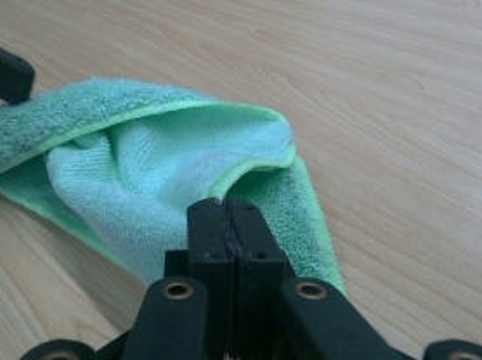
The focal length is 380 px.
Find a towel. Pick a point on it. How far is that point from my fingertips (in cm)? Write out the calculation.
Where the fingertips would meet: at (218, 229), depth ≈ 11.2 cm
Towel: at (118, 149), depth ≈ 18.9 cm
Ahead = object depth − fingertip depth = 18.9 − 11.2 = 7.7 cm
Right of the fingertips ≈ -4.4 cm
Down from the fingertips ≈ -3.5 cm
Straight-line distance = √(ahead² + right² + down²) = √(7.7² + (-4.4)² + (-3.5)²) = 9.5 cm
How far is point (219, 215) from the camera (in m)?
0.10
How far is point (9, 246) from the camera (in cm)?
20.7
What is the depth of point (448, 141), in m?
0.24
